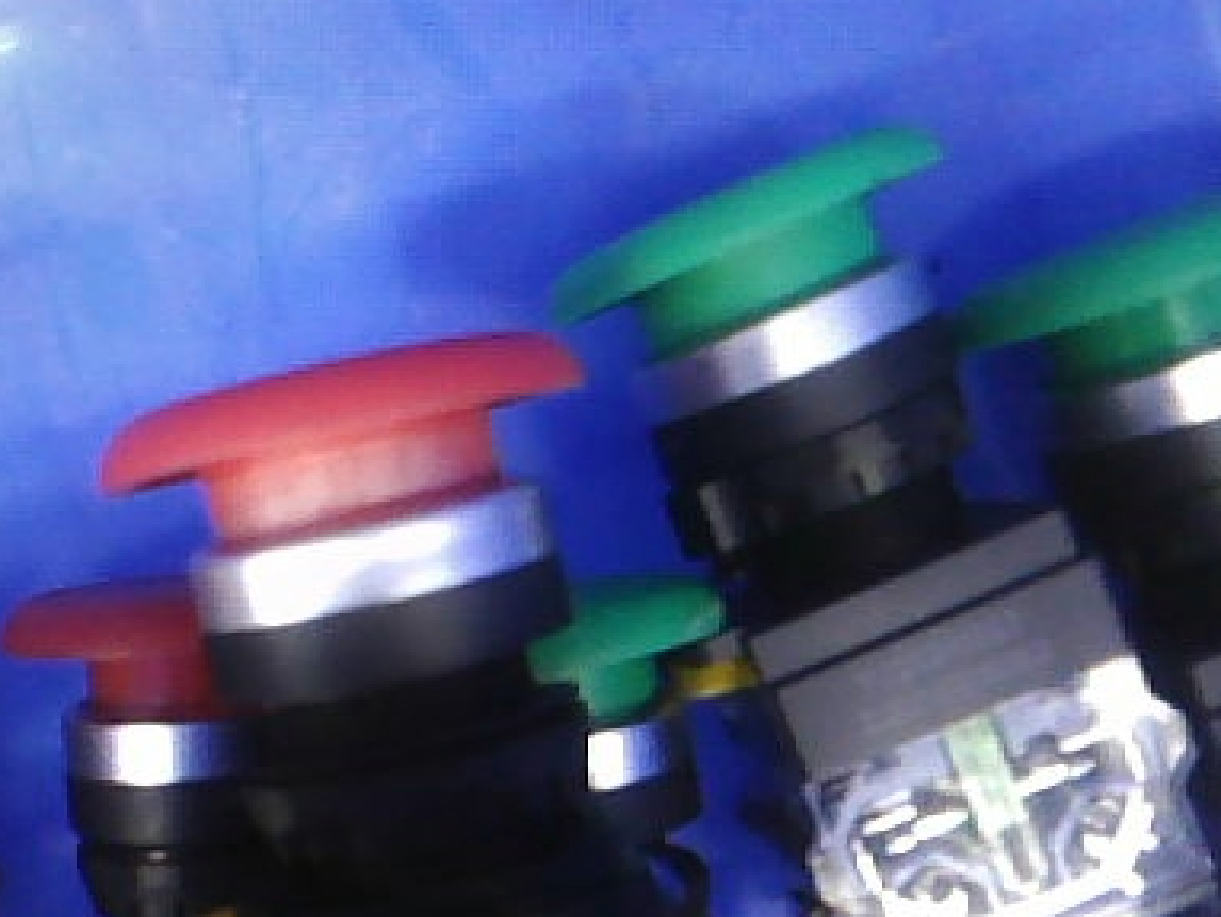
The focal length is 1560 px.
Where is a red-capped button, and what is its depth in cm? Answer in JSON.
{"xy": [308, 452], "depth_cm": 11.4}
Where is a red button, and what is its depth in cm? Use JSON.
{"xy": [129, 631], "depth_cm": 13.7}
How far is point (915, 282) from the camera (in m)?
0.144
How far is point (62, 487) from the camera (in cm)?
16.9
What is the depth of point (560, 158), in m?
0.170
